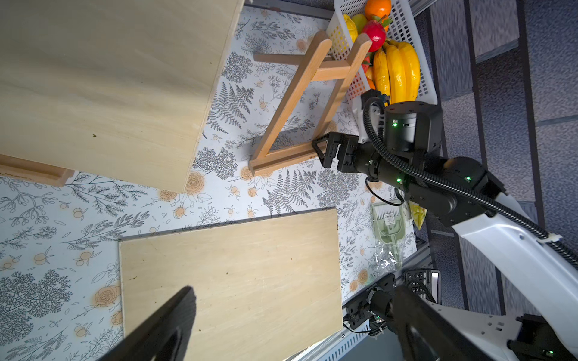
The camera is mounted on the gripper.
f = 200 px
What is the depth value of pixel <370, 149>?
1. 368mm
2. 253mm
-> 1. 368mm
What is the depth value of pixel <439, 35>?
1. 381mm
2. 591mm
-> 2. 591mm
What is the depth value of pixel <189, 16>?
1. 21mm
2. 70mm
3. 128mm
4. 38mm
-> 3. 128mm
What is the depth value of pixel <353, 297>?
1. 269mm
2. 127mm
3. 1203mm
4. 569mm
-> 4. 569mm
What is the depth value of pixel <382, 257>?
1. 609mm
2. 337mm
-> 1. 609mm
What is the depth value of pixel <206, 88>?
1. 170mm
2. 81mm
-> 1. 170mm
